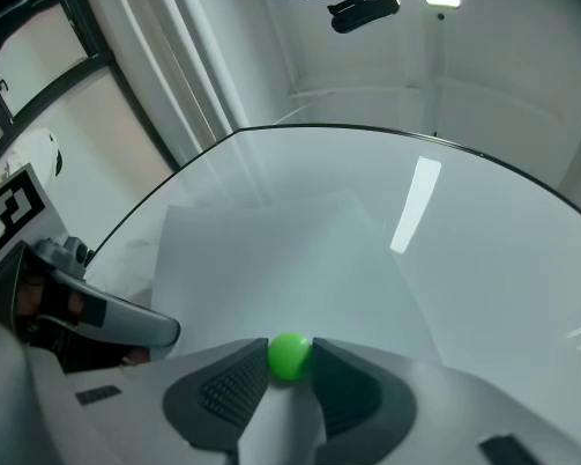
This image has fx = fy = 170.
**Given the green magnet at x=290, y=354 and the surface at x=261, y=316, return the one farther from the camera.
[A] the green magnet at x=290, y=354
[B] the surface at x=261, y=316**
B

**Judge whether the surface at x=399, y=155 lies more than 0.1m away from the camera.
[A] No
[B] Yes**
B

